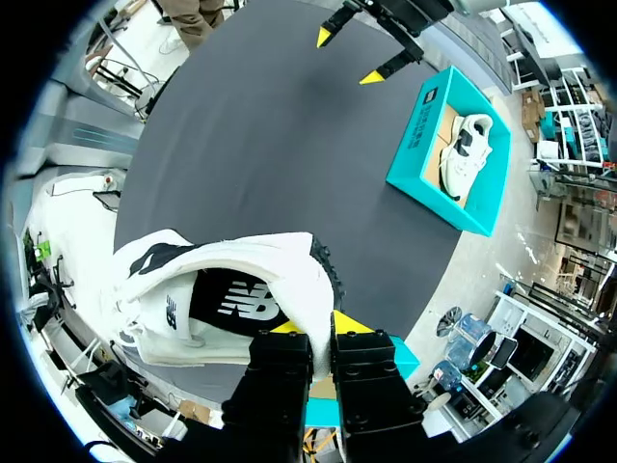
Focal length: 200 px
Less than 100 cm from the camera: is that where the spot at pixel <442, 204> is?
Yes
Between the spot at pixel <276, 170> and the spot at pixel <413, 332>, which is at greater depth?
spot at pixel <413, 332>
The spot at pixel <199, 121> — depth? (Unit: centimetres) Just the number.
35.3
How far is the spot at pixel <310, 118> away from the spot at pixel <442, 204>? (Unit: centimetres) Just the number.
35.7
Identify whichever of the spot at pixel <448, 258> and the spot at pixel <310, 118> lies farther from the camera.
spot at pixel <448, 258>
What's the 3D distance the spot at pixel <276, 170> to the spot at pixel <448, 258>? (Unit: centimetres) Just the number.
55.7
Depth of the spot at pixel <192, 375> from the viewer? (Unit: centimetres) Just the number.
48.1
